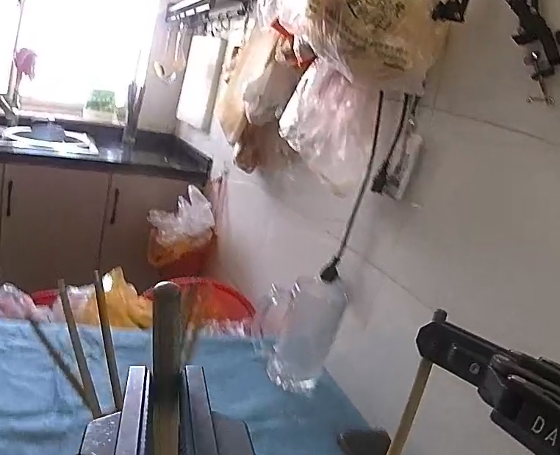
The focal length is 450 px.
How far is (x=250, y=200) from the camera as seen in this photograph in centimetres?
128.5

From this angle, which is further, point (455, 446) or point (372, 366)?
point (372, 366)

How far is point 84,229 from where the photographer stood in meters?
1.456

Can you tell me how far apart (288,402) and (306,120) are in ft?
1.623

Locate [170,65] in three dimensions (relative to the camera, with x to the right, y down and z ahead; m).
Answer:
(-0.435, -0.695, 1.803)

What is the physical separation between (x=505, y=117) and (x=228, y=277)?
962mm

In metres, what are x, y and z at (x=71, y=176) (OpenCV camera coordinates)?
(-0.681, -0.178, 1.380)

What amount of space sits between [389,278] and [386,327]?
0.275ft

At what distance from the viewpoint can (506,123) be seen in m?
0.592

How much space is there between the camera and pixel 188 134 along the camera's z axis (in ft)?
5.999

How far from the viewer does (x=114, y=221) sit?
1497 mm

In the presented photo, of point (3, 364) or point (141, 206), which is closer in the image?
point (3, 364)

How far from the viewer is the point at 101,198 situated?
145.0 centimetres

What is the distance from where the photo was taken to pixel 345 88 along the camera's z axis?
2.742ft

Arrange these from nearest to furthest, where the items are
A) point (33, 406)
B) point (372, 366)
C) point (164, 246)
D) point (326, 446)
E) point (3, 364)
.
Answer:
point (33, 406)
point (3, 364)
point (326, 446)
point (372, 366)
point (164, 246)

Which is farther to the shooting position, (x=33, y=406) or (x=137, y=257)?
(x=137, y=257)

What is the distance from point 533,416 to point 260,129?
3.625 feet

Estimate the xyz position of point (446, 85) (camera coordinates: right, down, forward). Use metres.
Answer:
(0.287, -0.233, 0.695)

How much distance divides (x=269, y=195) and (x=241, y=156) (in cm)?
13.1

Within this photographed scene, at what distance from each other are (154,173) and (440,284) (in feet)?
3.625

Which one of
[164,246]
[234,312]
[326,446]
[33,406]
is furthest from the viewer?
[164,246]

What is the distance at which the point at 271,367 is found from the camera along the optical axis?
658 mm

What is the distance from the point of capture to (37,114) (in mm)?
1737
